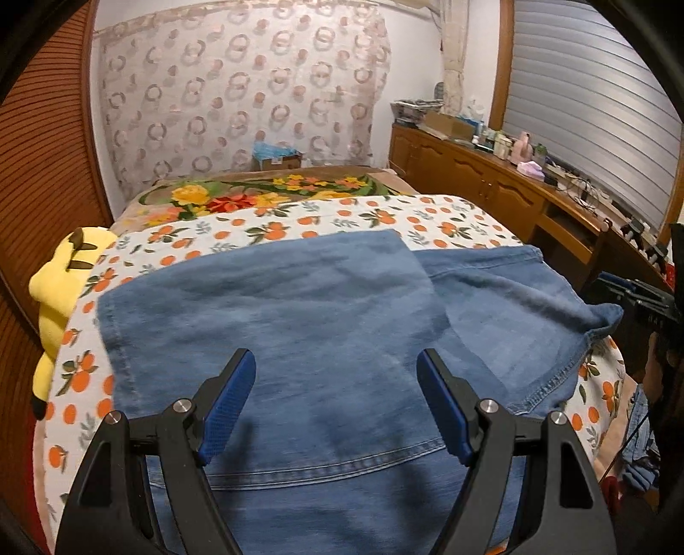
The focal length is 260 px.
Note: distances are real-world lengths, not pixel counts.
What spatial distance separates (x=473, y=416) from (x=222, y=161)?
201.1cm

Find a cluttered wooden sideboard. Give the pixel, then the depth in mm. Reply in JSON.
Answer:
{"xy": [491, 179], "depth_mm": 1146}

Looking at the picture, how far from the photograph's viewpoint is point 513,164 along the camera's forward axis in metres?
1.164

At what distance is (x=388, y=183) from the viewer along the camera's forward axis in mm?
1252

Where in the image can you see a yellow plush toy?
(59, 290)

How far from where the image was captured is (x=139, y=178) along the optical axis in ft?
4.681

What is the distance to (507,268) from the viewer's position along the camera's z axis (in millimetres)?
272

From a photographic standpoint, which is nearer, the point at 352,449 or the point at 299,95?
the point at 352,449

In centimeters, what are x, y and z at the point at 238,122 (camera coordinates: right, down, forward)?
(-66.8, -114.3, 148.0)

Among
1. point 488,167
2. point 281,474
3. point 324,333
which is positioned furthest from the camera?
point 488,167

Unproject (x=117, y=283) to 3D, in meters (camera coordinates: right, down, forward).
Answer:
(-0.251, -0.004, 0.228)

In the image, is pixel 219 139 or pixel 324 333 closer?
pixel 324 333

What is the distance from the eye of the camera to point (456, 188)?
140.6cm

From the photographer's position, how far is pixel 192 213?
2.910 ft

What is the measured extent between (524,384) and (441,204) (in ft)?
1.142

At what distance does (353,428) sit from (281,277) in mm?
107

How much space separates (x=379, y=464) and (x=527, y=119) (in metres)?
1.948

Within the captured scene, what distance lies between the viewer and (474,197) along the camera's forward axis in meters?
1.287

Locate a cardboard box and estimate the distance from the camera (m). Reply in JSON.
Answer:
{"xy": [275, 163], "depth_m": 1.572}

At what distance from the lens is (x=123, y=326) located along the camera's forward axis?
0.439 feet
